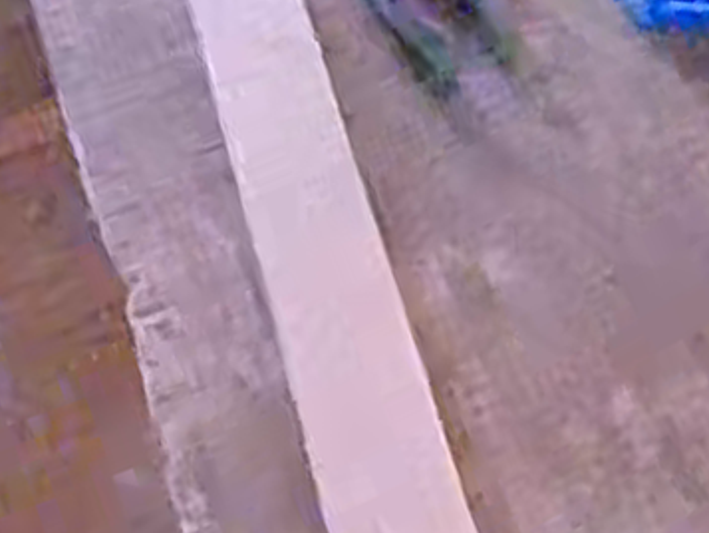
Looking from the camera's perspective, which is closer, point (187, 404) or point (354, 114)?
point (187, 404)

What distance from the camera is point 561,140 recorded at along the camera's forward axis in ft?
2.233

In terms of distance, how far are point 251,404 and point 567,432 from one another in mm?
127

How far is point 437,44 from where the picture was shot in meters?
0.711

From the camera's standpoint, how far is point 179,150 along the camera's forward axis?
68.9 cm

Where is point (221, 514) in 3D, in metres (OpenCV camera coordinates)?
(-0.051, 0.096, 0.587)

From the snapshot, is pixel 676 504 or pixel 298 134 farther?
pixel 298 134

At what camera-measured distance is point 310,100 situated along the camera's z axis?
703 millimetres

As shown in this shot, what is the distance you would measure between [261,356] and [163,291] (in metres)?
0.053

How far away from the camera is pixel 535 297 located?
634 millimetres

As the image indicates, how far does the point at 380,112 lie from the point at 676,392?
0.200 m

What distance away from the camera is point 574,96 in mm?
694

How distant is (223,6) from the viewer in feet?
2.407

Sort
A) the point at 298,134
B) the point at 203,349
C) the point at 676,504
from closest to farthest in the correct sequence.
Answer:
the point at 676,504 → the point at 203,349 → the point at 298,134

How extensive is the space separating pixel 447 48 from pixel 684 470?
0.245 m

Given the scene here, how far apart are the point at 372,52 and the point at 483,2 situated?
2.37 inches

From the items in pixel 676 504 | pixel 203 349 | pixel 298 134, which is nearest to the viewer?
pixel 676 504

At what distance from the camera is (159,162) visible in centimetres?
68.7

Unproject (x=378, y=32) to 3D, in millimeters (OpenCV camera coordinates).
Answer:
(12, -112, 720)

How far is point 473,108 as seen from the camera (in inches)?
27.21

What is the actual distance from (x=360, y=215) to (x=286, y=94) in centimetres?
7.6

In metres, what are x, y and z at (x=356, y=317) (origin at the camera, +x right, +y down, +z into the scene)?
(0.001, 0.021, 0.636)

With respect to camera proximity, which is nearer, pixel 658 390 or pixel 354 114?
pixel 658 390
